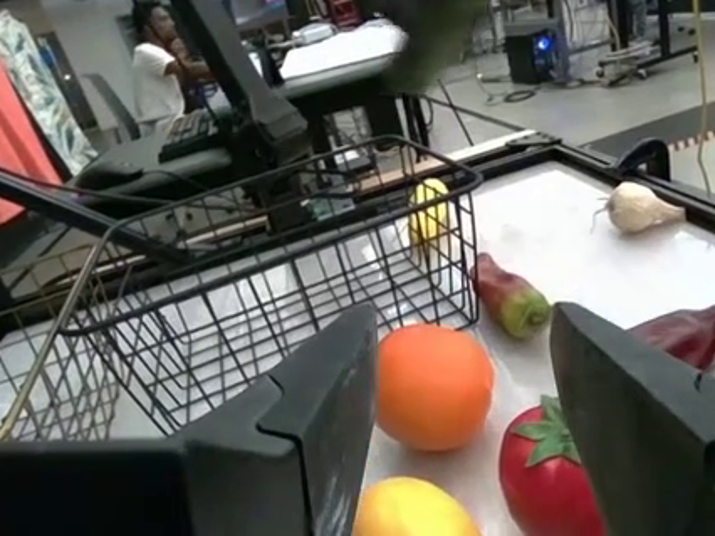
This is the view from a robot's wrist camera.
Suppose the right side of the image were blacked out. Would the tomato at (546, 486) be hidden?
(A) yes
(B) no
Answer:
A
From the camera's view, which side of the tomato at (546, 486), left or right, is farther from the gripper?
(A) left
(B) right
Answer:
B
